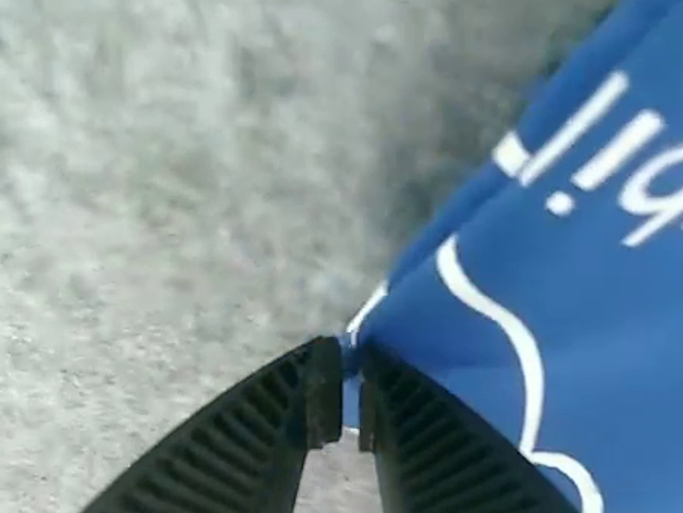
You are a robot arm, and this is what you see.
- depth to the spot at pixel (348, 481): 0.173 metres
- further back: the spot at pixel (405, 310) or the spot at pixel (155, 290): the spot at pixel (155, 290)
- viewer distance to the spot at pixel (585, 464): 0.128 metres
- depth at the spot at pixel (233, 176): 0.124 metres
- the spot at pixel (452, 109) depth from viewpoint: 0.108 metres
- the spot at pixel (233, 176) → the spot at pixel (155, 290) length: 0.035 metres
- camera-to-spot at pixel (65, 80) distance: 0.118 metres
